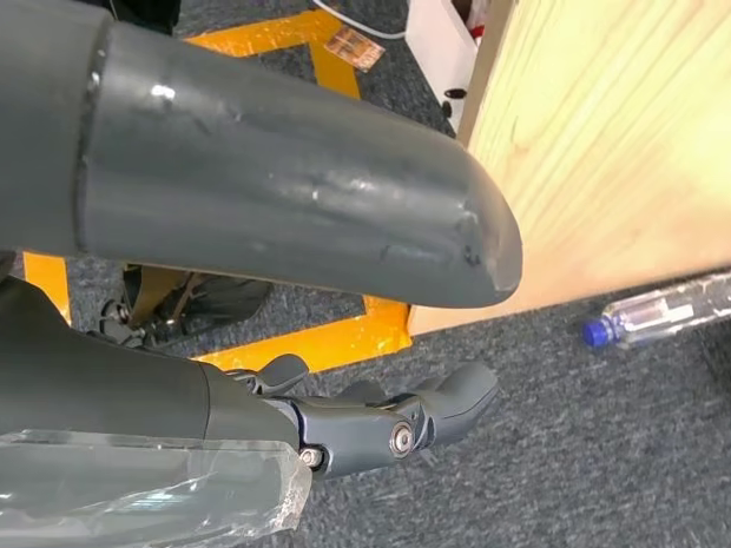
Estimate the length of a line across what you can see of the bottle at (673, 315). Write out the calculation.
Physical size ≈ 5.5 cm
Edges: (666, 287), (678, 332)
Apparent size = √((678 - 666)² + (332 - 287)²) = 47 px
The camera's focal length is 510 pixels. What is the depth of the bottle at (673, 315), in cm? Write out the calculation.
Depth = focal length × physical size / apparent size = 510 × 5.5 / 47 = 59.7 cm
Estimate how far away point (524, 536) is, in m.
0.581
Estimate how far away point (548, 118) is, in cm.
20.7
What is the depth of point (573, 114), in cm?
20.7
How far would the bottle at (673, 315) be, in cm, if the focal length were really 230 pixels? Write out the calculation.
Depth = focal length × physical size / apparent size = 230 × 5.5 / 47 = 26.9 cm
